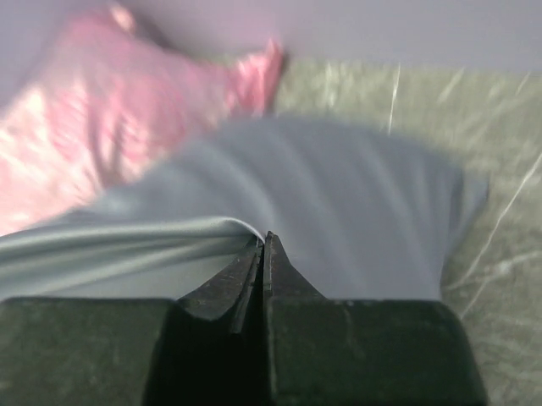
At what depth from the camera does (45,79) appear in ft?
1.788

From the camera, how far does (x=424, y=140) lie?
18.77 inches

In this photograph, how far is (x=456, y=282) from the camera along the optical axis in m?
0.401

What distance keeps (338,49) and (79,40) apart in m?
0.449

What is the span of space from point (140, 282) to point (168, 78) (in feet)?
1.500

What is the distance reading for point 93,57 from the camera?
541 millimetres

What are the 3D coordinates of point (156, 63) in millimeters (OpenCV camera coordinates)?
(-205, -232, 558)

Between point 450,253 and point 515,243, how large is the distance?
7.3cm

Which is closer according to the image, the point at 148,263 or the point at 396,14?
the point at 148,263

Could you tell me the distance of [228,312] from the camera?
66 mm

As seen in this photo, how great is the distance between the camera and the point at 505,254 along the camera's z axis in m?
0.392

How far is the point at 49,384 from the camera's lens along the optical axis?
0.096 ft

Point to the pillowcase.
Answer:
(356, 194)

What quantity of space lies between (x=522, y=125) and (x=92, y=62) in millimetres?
645

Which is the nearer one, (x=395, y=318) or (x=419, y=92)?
(x=395, y=318)

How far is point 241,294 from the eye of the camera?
0.082 m

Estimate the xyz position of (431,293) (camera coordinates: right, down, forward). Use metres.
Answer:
(0.161, 0.097, 0.347)

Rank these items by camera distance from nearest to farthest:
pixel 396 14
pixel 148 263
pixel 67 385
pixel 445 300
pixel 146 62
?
pixel 67 385 < pixel 148 263 < pixel 445 300 < pixel 396 14 < pixel 146 62
